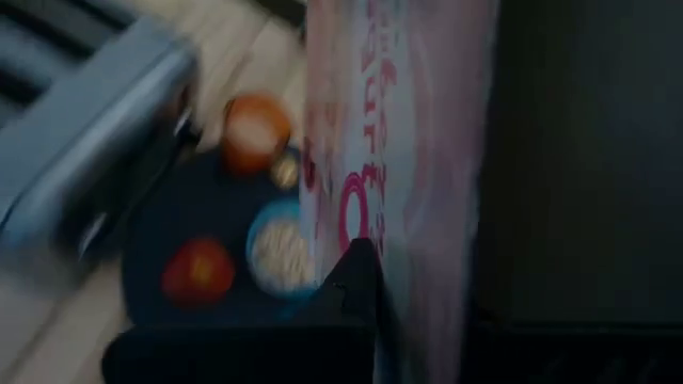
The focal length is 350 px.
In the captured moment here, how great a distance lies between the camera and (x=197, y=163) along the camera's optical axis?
1.622 feet

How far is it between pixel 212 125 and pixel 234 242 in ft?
0.618

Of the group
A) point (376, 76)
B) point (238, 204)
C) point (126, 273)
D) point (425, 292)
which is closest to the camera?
point (425, 292)

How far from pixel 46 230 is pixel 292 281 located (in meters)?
0.260

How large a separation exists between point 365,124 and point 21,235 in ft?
0.931

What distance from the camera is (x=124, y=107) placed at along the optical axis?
0.976ft

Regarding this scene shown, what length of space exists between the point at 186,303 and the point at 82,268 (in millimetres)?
112

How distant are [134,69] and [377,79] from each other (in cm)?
30.2

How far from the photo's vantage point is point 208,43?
58.5cm

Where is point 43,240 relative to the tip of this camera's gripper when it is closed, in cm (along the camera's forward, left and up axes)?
(15.2, 24.1, -1.6)

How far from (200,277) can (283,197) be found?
0.195m

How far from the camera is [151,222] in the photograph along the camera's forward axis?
436mm

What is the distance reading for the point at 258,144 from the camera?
442 millimetres

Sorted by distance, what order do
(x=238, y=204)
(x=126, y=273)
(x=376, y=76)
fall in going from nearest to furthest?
1. (x=376, y=76)
2. (x=126, y=273)
3. (x=238, y=204)

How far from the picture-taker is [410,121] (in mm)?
77

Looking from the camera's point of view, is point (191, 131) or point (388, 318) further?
point (191, 131)

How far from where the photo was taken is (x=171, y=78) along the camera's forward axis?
33.6 centimetres

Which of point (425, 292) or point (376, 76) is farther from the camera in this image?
point (376, 76)

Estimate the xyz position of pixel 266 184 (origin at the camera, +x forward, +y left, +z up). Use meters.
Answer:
(0.530, 0.119, 0.017)

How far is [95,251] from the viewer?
13.46 inches

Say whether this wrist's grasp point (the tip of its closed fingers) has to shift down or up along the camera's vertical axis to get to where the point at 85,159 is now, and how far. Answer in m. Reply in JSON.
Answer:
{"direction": "up", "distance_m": 0.047}

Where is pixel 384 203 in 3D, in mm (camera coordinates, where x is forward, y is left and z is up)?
(91, -11, -2)

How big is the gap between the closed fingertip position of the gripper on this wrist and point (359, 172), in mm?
27

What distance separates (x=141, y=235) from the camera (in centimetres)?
42.5

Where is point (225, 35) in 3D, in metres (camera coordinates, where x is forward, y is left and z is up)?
(0.608, 0.209, 0.283)

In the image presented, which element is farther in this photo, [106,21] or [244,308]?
[244,308]

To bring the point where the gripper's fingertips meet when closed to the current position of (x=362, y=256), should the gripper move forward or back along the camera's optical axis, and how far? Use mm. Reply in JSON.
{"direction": "back", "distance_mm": 21}
